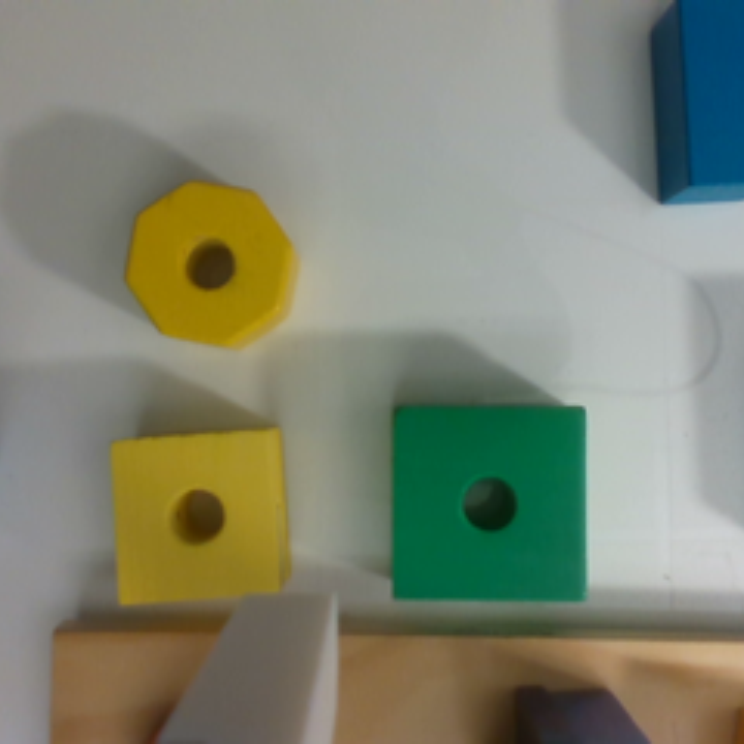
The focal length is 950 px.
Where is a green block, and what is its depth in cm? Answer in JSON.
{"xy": [491, 478], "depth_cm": 5.6}
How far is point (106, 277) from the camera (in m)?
0.323
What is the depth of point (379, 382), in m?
0.323
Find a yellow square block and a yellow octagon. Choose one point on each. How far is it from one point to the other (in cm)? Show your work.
Yellow square block: pixel (199, 497), depth ≈ 31.7 cm
Yellow octagon: pixel (215, 265), depth ≈ 32.0 cm
Difference across the image ≈ 7.8 cm
Depth difference = 32.0 - 31.7 = 0.3 cm
Straight-line distance = √(difference across the image² + depth difference²) = √(7.8² + 0.3²) = 7.8 cm
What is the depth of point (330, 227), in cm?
32.4
